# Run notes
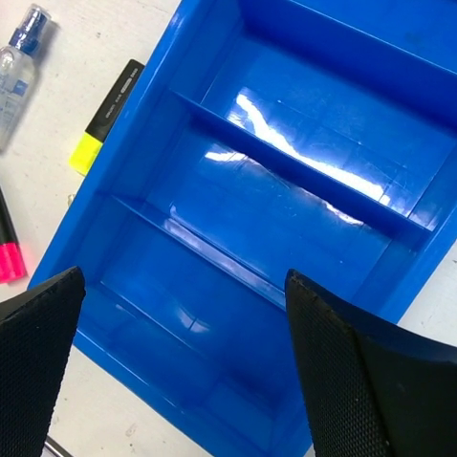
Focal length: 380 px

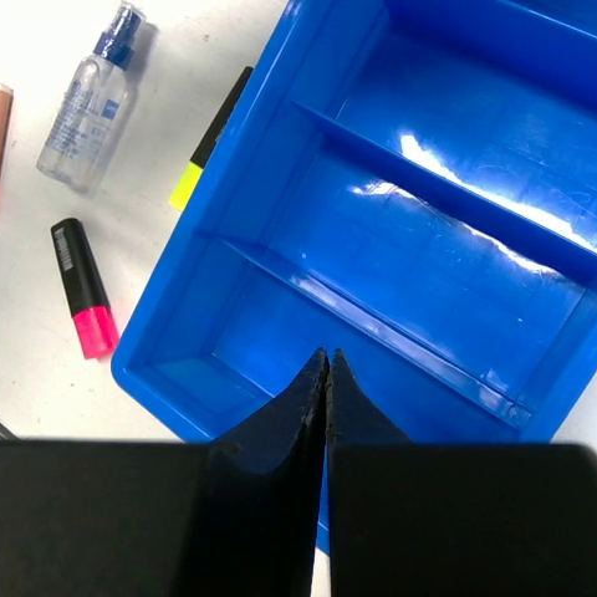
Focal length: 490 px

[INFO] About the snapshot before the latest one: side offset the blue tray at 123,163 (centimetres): left by 4.5
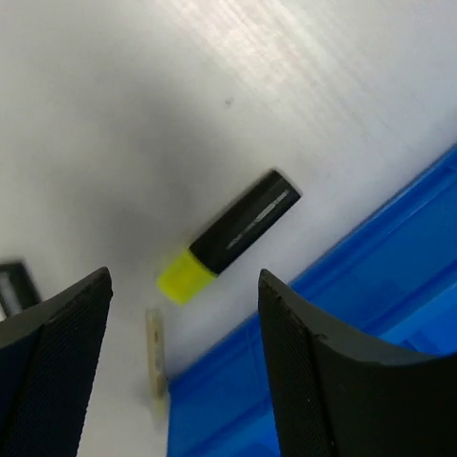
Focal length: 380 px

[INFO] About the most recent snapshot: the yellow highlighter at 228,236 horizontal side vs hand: right
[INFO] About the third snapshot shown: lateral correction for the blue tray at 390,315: right
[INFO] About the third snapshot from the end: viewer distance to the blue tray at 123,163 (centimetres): 25.1
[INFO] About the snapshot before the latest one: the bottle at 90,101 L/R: left
